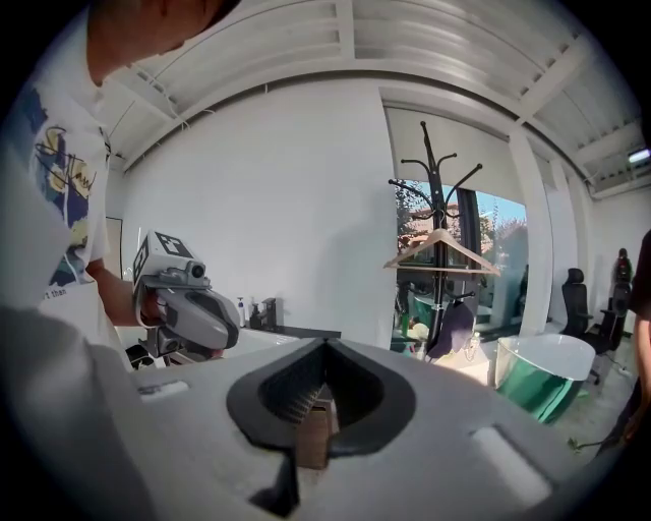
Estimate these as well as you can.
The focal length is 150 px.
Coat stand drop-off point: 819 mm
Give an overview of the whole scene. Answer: The room has white walls and a white ceiling with exposed beams, and sunlight comes in through a large window on the right. A dark coat stand with a hanger on it is in front of the window, near a round green and white tub-like object and black office chairs. A person on the left holds a grey and white handheld device, and part of another person shows at the right edge.
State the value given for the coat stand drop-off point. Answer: 819 mm
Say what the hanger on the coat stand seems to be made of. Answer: Light-coloured wood
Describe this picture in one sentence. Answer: A fisheye view from a gripper shows a bright white room with a black coat stand by a window and a person in a white T-shirt on the left holding a grey device.
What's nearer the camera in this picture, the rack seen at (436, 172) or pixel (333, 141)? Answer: Of the rack seen at (436, 172) and pixel (333, 141), the one in front from the camera's view is the rack seen at (436, 172).
